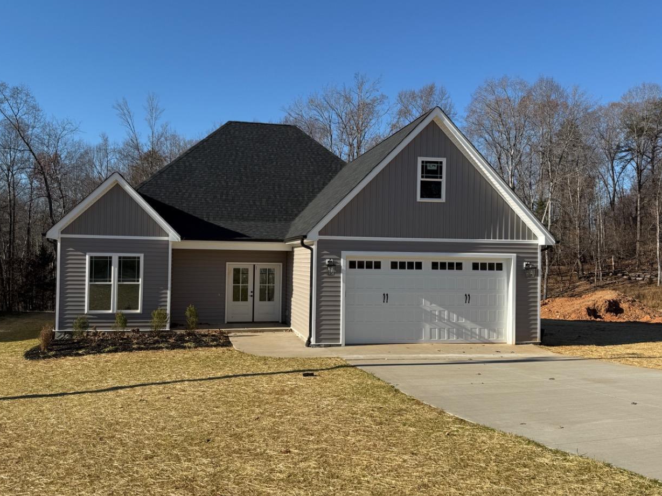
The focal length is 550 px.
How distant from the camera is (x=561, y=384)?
33.3 feet

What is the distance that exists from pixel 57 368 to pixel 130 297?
4646 mm

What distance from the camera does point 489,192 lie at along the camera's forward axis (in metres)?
14.9

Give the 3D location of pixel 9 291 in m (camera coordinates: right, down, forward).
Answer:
(-16.72, 2.26, 28.09)

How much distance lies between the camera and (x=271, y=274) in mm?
17778

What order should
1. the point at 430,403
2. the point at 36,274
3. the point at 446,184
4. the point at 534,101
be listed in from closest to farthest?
1. the point at 430,403
2. the point at 446,184
3. the point at 36,274
4. the point at 534,101

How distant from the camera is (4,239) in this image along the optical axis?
116 feet

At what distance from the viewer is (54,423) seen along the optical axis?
7066mm

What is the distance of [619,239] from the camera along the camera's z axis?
37862 millimetres

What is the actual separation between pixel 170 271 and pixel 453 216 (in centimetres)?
812

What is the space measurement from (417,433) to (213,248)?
11072 millimetres

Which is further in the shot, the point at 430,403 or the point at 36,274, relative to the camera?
the point at 36,274

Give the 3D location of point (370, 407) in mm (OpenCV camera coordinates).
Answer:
(571, 2333, 8070)

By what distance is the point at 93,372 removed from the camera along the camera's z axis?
10500mm

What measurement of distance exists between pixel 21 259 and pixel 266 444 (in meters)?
26.6

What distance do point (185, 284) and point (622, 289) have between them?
1029 inches

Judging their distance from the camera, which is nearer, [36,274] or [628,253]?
[36,274]

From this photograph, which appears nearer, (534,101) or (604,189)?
(534,101)

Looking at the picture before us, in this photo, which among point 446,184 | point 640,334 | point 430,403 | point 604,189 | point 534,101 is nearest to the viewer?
point 430,403

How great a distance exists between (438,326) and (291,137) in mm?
9614

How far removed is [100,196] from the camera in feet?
49.5

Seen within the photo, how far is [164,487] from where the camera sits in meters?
4.98

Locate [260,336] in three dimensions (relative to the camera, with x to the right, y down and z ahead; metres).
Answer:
(-1.97, 2.49, 15.40)
